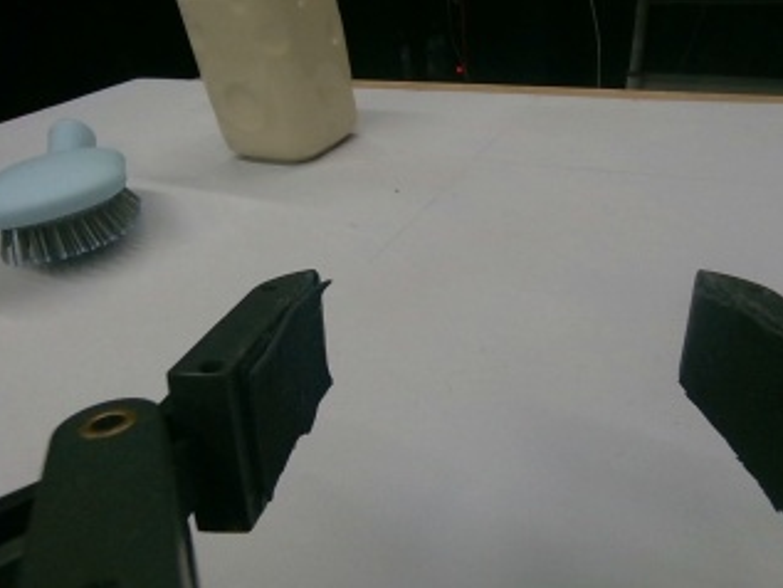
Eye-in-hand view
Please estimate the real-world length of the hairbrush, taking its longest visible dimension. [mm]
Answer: 82mm
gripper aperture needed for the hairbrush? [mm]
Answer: 59mm
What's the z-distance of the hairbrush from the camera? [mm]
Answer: 249mm
